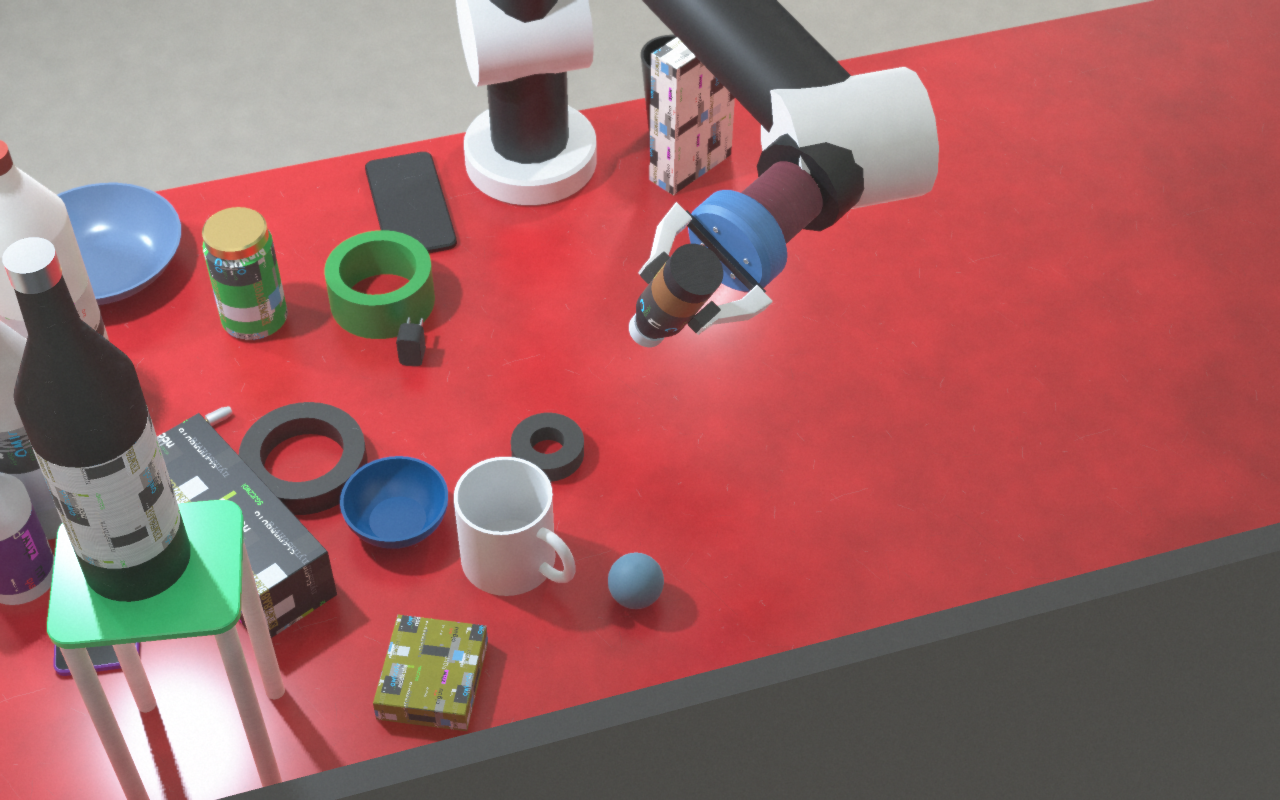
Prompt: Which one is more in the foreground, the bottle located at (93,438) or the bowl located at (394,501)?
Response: The bottle.

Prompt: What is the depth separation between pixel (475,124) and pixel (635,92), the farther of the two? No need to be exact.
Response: Roughly 152 cm.

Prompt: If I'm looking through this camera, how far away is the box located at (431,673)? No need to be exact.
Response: Roughly 145 cm.

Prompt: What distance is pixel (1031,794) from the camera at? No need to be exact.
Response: Roughly 130 cm.

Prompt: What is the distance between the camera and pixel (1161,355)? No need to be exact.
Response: Roughly 173 cm.

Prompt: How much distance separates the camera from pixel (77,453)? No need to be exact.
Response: Roughly 111 cm.

